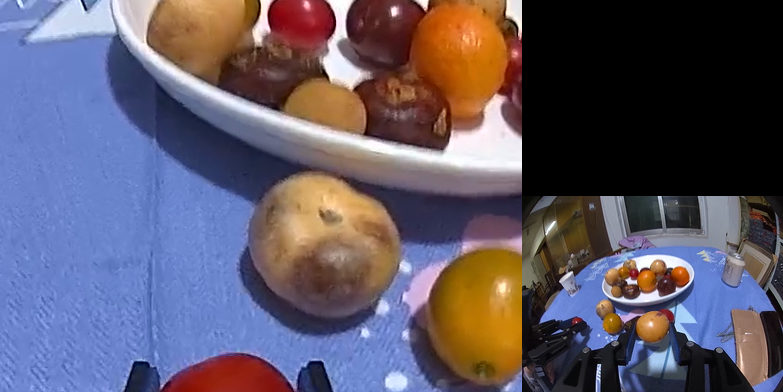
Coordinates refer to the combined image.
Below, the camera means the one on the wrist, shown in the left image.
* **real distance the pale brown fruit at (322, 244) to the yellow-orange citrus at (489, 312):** 0.048 m
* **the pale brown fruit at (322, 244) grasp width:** 0.043 m
